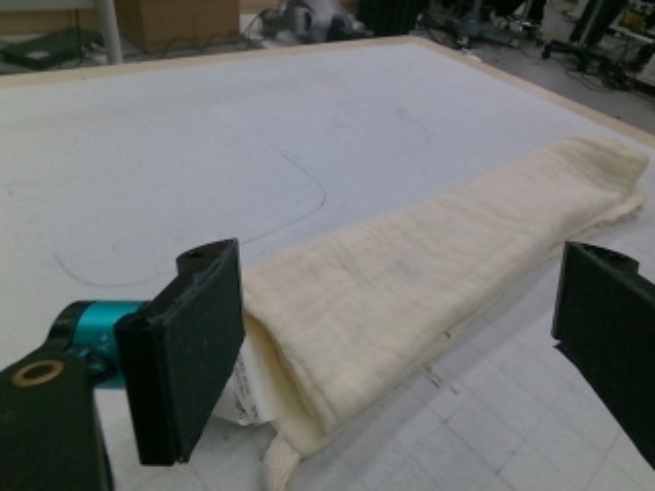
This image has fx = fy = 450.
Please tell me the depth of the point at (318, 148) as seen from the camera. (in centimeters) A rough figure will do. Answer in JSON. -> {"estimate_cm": 32}
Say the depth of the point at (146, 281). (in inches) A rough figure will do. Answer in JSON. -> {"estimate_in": 8}
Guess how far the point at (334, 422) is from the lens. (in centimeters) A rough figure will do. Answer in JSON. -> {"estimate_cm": 15}
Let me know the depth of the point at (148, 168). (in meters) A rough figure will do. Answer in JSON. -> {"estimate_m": 0.27}
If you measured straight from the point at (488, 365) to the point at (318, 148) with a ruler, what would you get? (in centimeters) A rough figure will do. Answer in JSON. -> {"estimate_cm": 19}
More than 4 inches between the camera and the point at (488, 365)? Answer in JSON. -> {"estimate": true}
